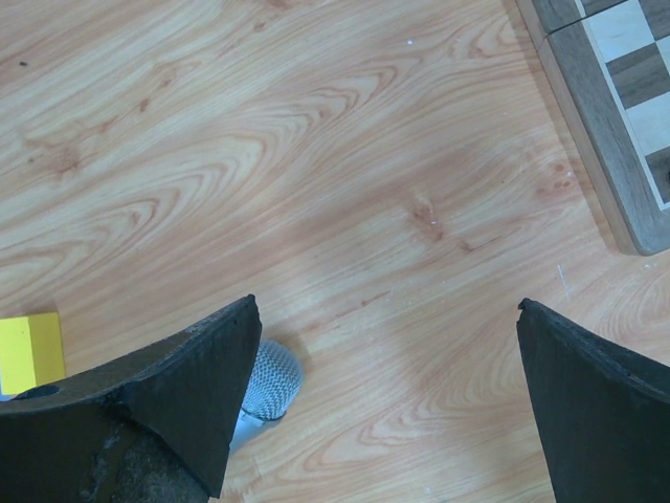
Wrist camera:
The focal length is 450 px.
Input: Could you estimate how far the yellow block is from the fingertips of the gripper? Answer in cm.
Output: 28.1 centimetres
